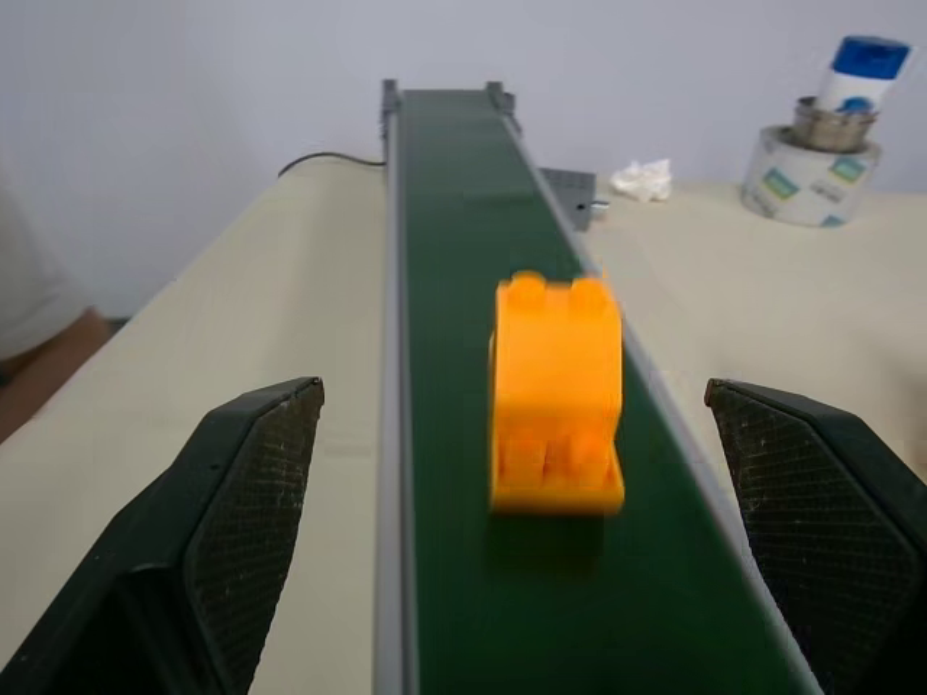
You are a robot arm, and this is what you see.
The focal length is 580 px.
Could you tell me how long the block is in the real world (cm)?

5.2

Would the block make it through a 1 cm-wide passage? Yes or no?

no

